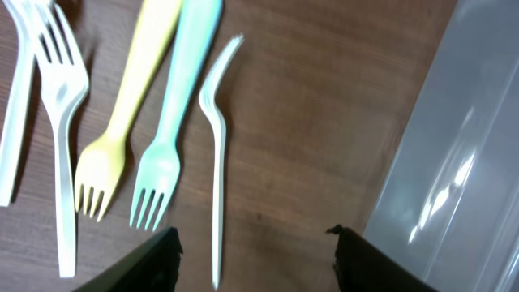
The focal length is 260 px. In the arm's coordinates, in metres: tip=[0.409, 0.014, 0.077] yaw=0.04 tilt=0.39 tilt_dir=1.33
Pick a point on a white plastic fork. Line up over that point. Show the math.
White plastic fork: at (217, 163)
Where the gripper would land: (244, 184)
Offset right in the image ≈ -0.017 m
Offset up in the image ≈ 0.016 m
Image right, in the arm's axes = (cos(yaw), sin(yaw)) = (cos(0.04), sin(0.04)) = (0.999, 0.040)
Image up, in the arm's axes = (-sin(yaw), cos(yaw)) = (-0.040, 0.999)
Move = offset right · image right + offset up · image up = -0.017 · (0.999, 0.040) + 0.016 · (-0.040, 0.999) = (-0.018, 0.015) m
New position = tip + move = (0.409, 0.014) + (-0.018, 0.015) = (0.391, 0.029) m
Distance to move = √((-0.018)² + 0.015²) = 0.023 m
Lined up before the move (within 0.02 m)? 0.023 ≥ 0.02, so no
